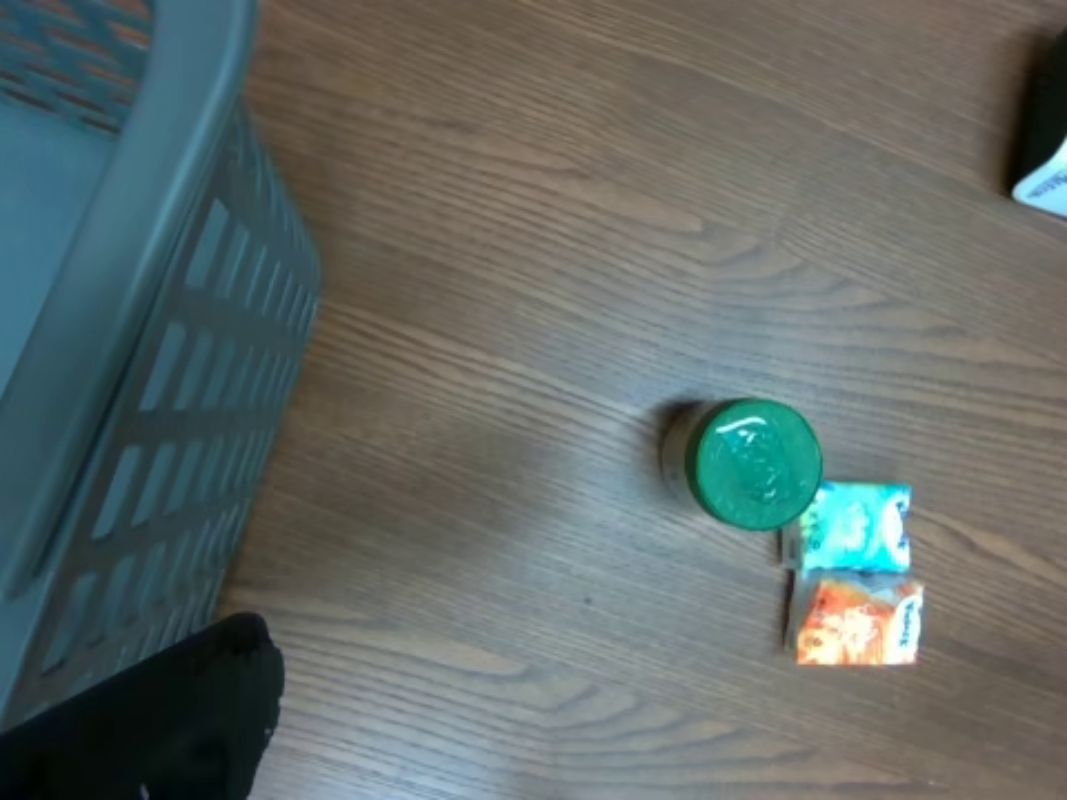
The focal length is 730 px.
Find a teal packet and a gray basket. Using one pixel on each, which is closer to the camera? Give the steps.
Teal packet: at (848, 534), depth ~ 41.6 cm
Gray basket: at (118, 258), depth ~ 13.3 cm
Comparison: 13.3 < 41.6
Closer to the camera: gray basket
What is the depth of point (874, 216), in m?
0.459
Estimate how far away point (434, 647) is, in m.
0.409
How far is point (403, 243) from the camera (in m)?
0.413
